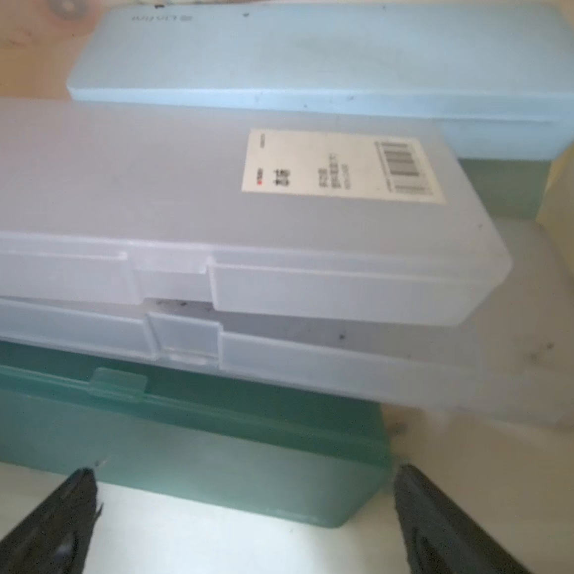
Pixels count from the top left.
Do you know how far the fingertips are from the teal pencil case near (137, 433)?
1.9 inches
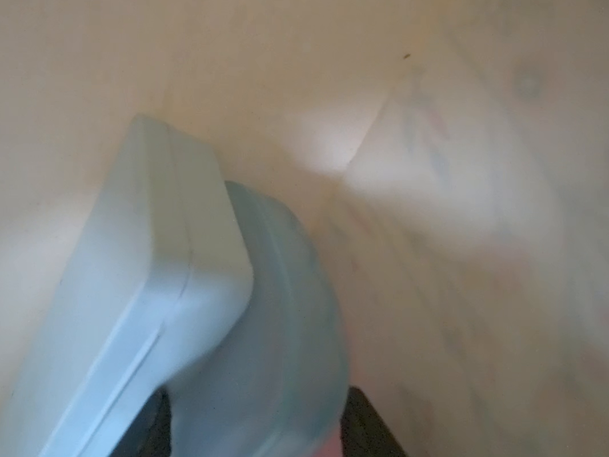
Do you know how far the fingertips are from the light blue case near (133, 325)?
1.5 inches
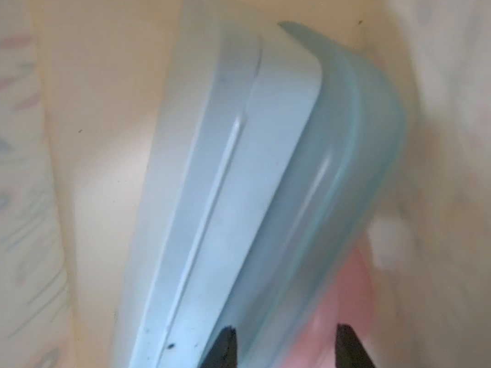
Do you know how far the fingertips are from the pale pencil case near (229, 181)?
2.0 inches
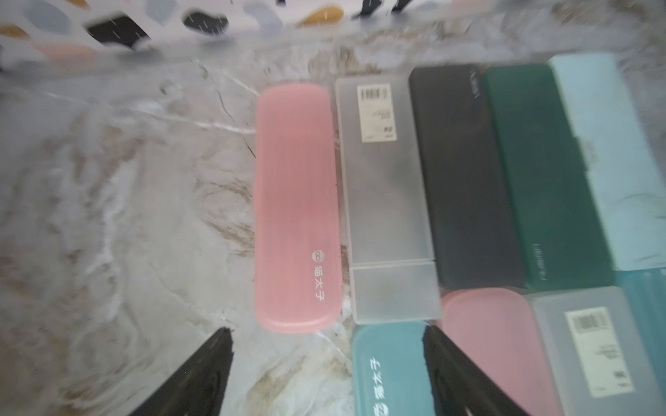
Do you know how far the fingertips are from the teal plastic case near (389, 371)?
4.7 inches
